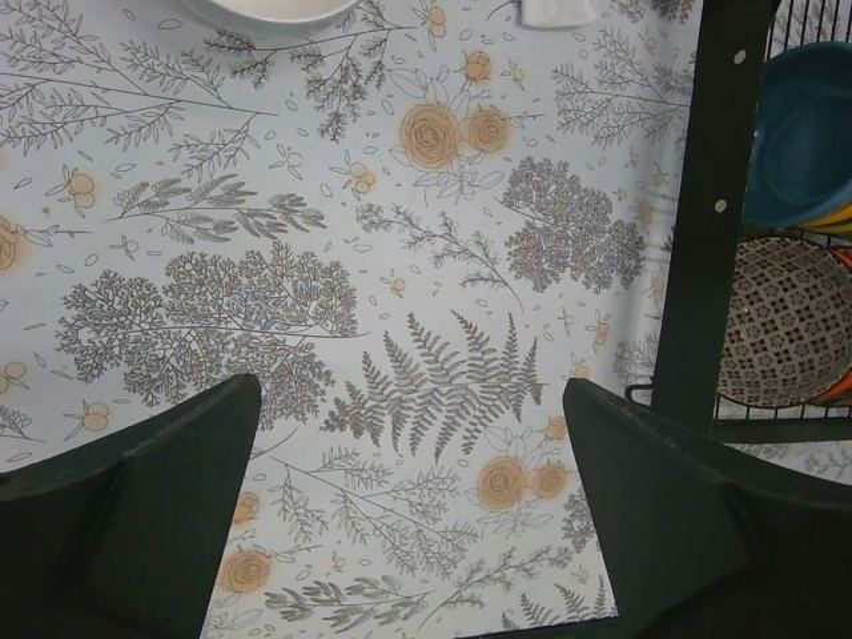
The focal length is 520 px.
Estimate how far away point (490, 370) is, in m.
0.353
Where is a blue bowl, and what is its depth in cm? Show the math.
Pixel: (800, 176)
Endpoints: (797, 48), (797, 224)
Span in the image = 224 − 48 = 176 px
Real span ≈ 11.4 cm
Depth = focal length × real span / span in the image = 520 × 11.4 / 176 = 33.7 cm
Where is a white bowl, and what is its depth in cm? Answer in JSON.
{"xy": [261, 20], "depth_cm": 27.7}
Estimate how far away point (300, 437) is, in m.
0.309
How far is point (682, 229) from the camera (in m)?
0.360
